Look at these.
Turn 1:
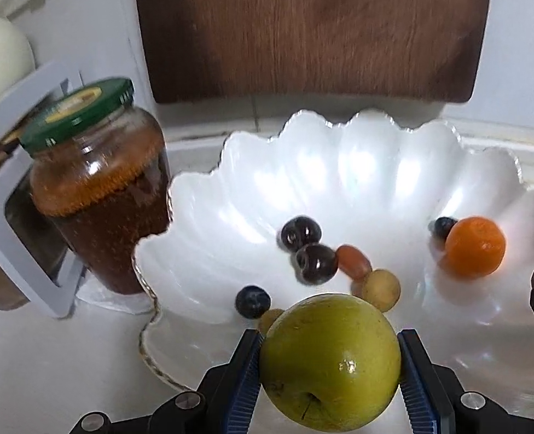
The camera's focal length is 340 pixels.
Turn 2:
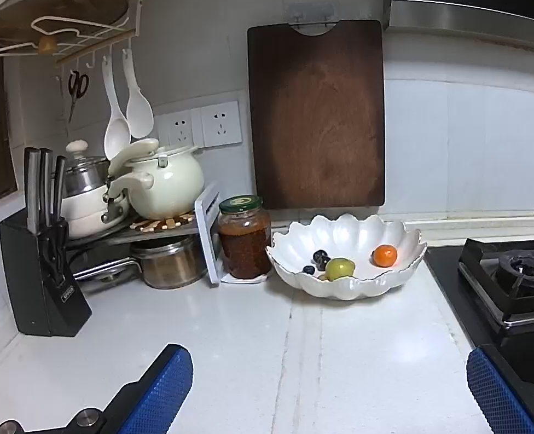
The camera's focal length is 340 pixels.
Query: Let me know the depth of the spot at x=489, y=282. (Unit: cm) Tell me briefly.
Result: Around 42.6 cm.
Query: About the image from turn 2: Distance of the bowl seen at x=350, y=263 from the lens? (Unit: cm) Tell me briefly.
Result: The camera is 56.0 cm from the bowl seen at x=350, y=263.
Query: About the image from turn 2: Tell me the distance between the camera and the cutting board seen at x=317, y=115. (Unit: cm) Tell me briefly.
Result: It's about 64.3 cm away.
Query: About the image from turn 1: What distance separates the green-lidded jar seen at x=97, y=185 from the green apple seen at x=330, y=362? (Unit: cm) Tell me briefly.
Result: approx 16.3 cm
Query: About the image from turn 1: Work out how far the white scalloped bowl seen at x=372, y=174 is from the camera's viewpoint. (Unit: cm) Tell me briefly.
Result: I'd say 28.3 cm.
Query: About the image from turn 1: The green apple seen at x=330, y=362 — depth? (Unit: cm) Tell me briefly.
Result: 8.5 cm from the camera.
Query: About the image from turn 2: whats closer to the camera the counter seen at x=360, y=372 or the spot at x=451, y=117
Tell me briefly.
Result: I'd say the counter seen at x=360, y=372.
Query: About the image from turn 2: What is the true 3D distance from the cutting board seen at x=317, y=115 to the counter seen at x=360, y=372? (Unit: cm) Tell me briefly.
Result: They're about 47.9 cm apart.
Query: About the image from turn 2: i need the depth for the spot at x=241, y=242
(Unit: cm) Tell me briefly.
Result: I'd say 60.8 cm.
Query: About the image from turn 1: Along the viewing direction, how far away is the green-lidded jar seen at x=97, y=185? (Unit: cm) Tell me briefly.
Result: It's 18.1 cm away.
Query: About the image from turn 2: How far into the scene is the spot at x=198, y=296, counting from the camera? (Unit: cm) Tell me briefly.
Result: Roughly 60.4 cm.
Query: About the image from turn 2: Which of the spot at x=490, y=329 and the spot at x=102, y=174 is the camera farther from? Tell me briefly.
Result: The spot at x=102, y=174, by depth.
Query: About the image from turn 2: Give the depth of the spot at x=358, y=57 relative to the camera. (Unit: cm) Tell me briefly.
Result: 59.2 cm, roughly.
